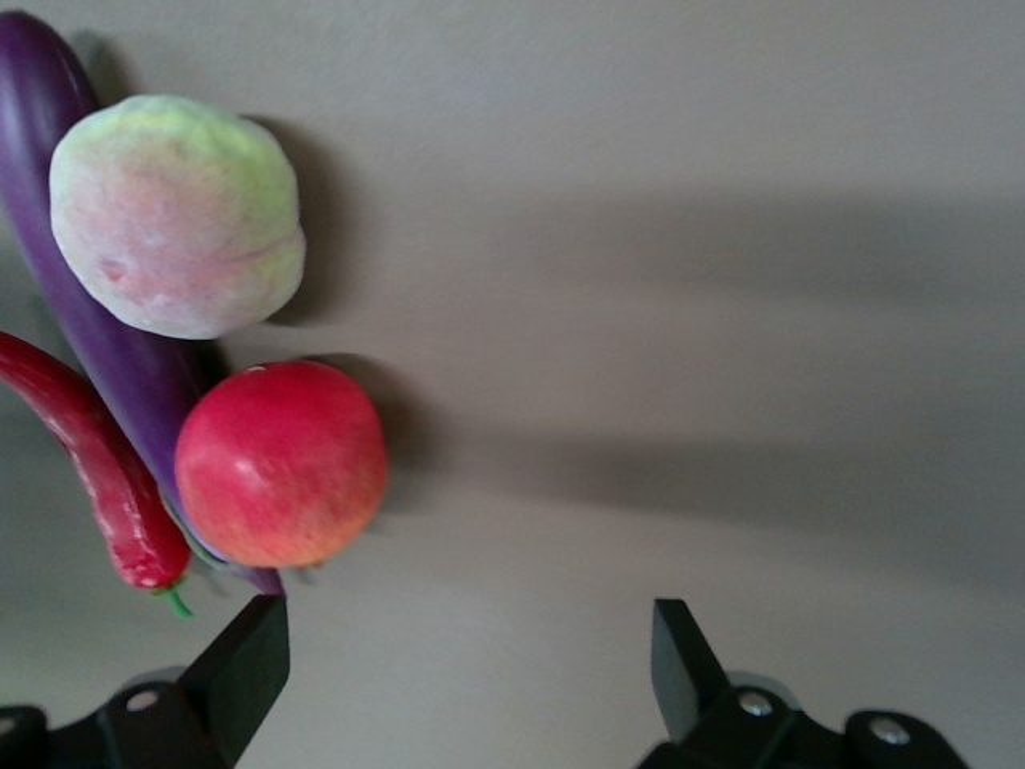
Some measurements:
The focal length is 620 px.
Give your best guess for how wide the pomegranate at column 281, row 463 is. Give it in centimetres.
7.4 centimetres.
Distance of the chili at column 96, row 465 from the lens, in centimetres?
28.1 centimetres.
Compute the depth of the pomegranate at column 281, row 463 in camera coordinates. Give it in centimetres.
21.1 centimetres.
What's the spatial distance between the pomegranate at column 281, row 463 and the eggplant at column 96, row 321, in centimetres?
9.4 centimetres.
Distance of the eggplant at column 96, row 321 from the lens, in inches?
9.1 inches.
